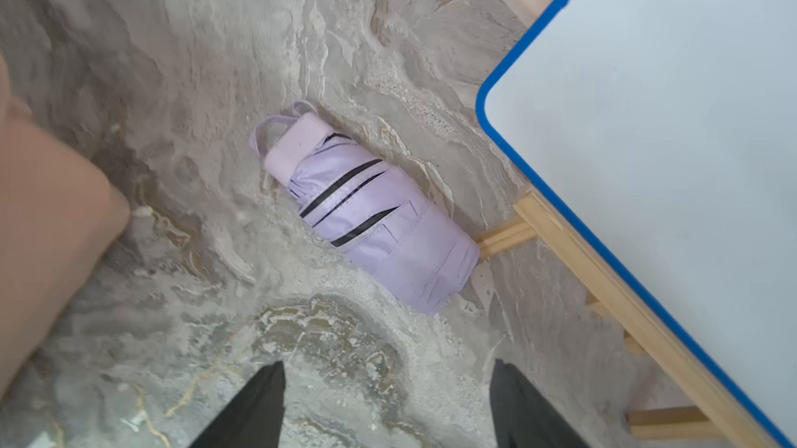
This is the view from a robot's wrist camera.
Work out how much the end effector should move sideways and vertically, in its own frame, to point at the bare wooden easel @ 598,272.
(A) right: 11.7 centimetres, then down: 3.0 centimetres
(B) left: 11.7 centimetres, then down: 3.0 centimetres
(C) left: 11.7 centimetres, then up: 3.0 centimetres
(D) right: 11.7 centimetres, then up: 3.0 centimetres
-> A
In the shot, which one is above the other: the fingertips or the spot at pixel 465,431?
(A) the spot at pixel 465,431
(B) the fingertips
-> B
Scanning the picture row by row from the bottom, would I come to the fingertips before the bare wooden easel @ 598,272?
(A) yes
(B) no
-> A
